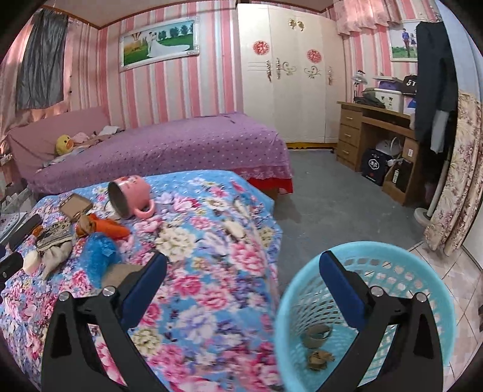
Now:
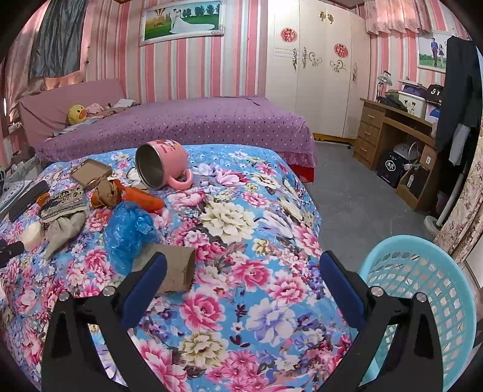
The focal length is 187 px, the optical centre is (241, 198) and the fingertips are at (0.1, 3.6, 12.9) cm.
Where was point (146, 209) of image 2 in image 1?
[112, 237]
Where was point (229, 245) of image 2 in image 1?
[174, 263]
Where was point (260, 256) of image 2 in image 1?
[197, 271]
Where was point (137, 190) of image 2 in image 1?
[110, 221]
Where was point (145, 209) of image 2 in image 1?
[111, 237]
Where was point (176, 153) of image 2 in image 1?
[138, 187]
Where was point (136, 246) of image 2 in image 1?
[102, 266]
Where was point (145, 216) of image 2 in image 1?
[108, 243]
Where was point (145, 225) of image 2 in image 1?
[108, 249]
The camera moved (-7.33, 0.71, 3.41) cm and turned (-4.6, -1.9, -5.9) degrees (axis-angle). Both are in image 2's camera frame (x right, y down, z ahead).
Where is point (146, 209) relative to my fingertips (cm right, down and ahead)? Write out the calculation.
In image 1: (112, 237)
Lens distortion: too large to triangulate
Estimated depth ~ 21.2 cm
Right of the camera ~ -12.0 cm
Down from the camera ~ 1.4 cm
From the fingertips = (right, down, depth) - fingertips = (-12.0, 1.4, 21.2) - (0.1, 3.6, 12.9) = (-12.1, -2.2, 8.3) cm
Between the fingers? no
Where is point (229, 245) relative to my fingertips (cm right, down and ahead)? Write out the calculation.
In image 1: (174, 263)
Lens distortion: too large to triangulate
Estimated depth ~ 19.0 cm
Right of the camera ~ -1.3 cm
Down from the camera ~ 5.0 cm
From the fingertips = (right, down, depth) - fingertips = (-1.3, 5.0, 19.0) - (0.1, 3.6, 12.9) = (-1.4, 1.4, 6.1) cm
Between the fingers? no
